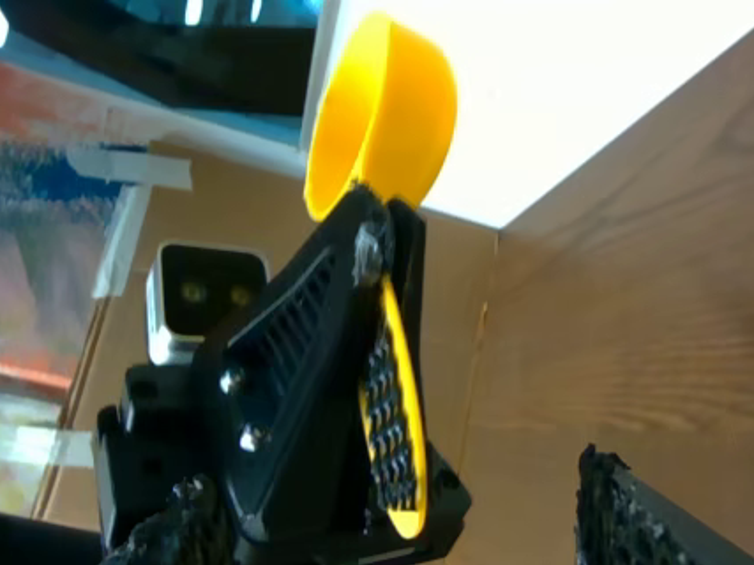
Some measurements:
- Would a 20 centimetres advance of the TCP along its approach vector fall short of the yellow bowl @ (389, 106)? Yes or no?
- No.
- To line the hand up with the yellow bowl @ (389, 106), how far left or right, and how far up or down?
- Right 0.2 centimetres and up 5.8 centimetres.
